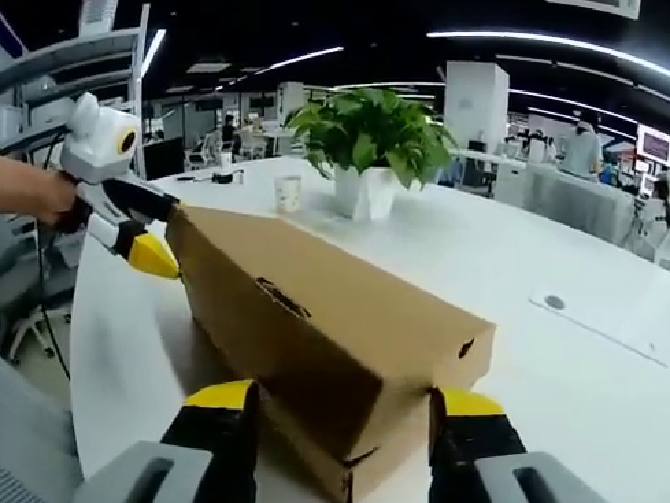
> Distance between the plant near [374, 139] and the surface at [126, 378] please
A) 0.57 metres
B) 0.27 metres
A) 0.57 metres
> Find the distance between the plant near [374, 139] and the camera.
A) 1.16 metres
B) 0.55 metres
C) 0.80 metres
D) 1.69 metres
B) 0.55 metres
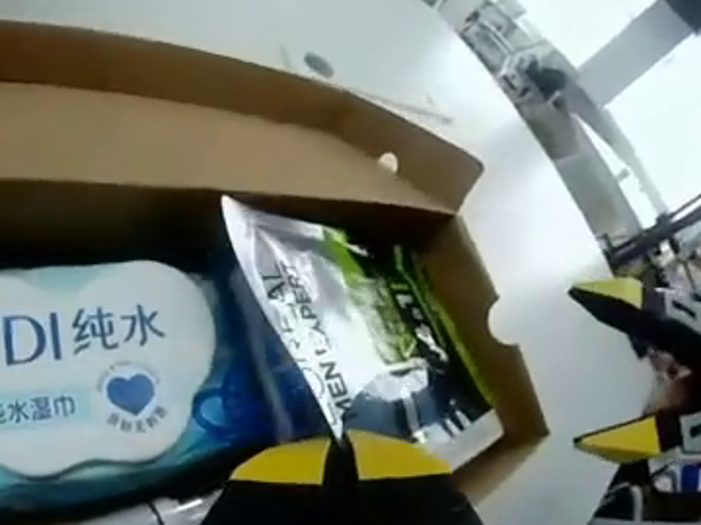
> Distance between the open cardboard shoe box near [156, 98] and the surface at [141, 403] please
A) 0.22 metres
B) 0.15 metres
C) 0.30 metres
A) 0.22 metres
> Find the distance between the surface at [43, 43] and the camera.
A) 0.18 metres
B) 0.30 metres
A) 0.18 metres
